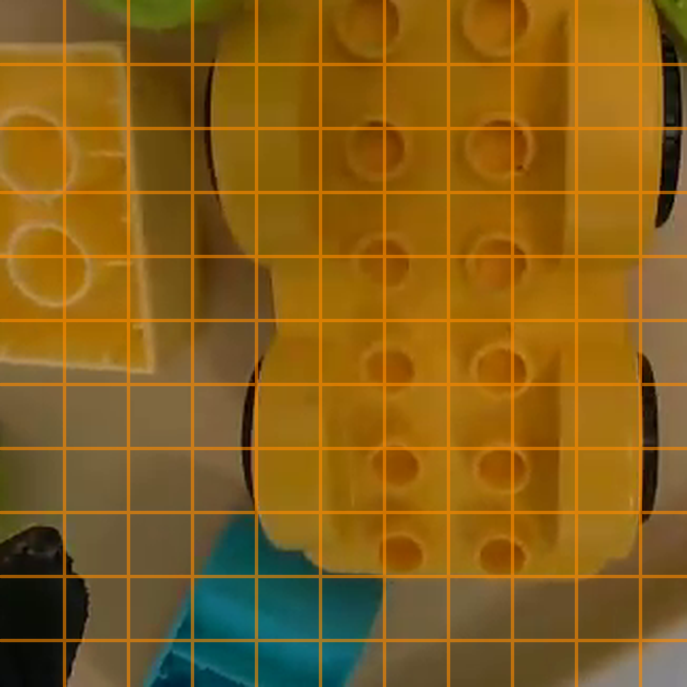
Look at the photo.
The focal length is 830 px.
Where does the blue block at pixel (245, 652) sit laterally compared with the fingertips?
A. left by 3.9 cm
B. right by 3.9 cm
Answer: A
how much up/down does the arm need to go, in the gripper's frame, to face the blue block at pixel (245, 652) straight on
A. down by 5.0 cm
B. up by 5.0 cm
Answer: A
